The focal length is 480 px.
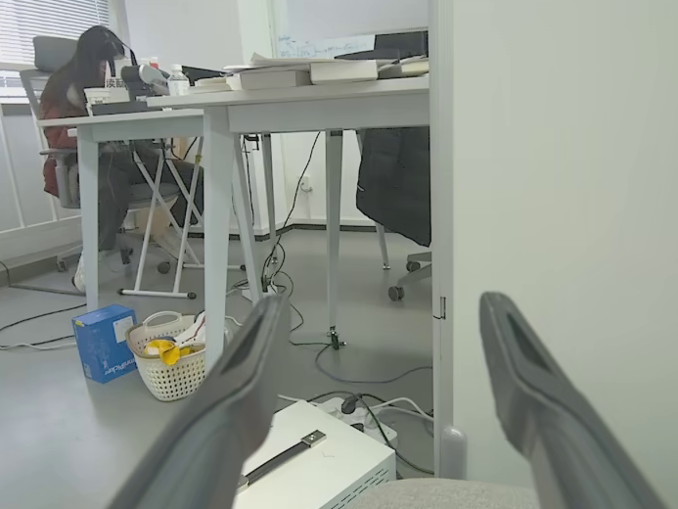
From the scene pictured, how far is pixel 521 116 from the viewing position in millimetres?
521

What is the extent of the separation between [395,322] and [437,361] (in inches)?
37.31

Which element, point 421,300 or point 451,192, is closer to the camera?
point 451,192

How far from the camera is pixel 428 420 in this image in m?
1.054

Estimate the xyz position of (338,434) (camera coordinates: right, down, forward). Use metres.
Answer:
(-0.001, 0.296, 0.774)

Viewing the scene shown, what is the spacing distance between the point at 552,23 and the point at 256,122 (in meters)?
0.514

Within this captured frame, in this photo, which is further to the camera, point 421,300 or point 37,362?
point 421,300

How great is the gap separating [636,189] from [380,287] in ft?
4.779

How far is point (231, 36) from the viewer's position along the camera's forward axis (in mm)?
2341

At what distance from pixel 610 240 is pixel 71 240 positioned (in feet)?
8.477

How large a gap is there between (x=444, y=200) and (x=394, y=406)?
675 millimetres

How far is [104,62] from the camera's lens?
1.762 meters

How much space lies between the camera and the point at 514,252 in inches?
22.09

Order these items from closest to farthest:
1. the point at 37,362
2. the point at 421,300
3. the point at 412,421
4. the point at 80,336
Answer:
the point at 412,421, the point at 80,336, the point at 37,362, the point at 421,300

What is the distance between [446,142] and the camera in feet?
1.864

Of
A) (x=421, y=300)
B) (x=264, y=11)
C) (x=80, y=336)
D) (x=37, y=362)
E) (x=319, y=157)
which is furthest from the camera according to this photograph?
(x=319, y=157)

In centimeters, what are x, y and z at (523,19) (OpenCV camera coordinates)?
(19.3, -24.6, 49.5)

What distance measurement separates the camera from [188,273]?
7.270ft

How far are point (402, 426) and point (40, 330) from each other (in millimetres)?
1330

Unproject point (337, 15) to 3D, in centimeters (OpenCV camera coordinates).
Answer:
(-0.7, -120.9, 246.2)

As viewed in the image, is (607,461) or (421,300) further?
(421,300)

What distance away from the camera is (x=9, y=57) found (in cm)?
221.9

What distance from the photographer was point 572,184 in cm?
51.3
